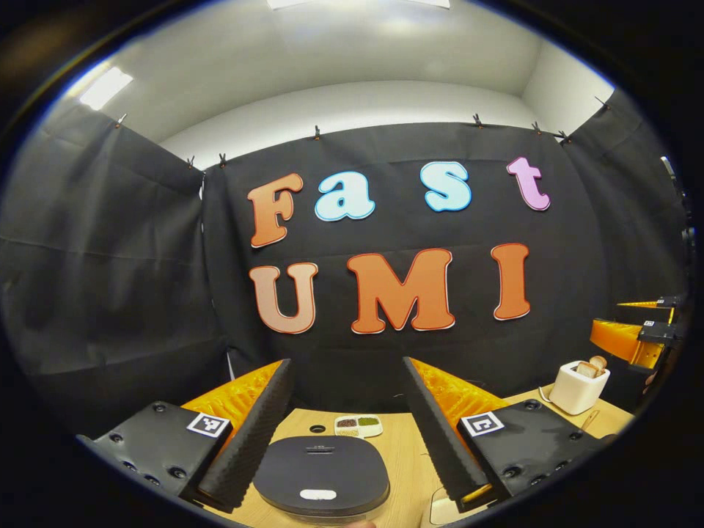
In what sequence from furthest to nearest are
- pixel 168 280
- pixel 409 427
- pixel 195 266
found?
pixel 195 266, pixel 168 280, pixel 409 427

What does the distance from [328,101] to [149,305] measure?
5.269 ft

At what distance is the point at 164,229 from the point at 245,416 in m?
1.114

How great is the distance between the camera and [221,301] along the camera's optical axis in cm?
105.6

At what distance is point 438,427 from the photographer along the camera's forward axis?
72 millimetres

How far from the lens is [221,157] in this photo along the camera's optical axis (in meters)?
1.175

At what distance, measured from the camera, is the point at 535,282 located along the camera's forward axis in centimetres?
65.0

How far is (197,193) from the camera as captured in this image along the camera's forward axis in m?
1.097

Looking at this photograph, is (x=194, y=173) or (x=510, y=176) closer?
(x=510, y=176)

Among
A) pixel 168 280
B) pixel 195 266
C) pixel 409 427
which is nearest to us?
pixel 409 427

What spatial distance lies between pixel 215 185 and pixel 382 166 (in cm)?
94.8

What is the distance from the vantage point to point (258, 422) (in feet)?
0.247

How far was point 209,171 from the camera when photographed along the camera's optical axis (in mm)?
1134

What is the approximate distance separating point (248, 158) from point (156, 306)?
100.3 centimetres

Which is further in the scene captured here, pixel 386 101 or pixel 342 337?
pixel 386 101

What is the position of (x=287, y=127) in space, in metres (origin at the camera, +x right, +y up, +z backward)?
(-0.383, 0.954, -1.176)

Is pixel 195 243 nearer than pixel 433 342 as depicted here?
No

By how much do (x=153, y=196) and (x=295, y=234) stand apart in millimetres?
726

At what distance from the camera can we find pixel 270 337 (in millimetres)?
982

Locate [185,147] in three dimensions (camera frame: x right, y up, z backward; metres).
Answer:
(-1.264, 1.038, -1.248)

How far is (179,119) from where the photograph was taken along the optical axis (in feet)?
4.365

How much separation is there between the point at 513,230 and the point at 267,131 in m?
1.466

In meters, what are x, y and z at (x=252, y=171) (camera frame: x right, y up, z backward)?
(-0.528, 0.566, -1.090)
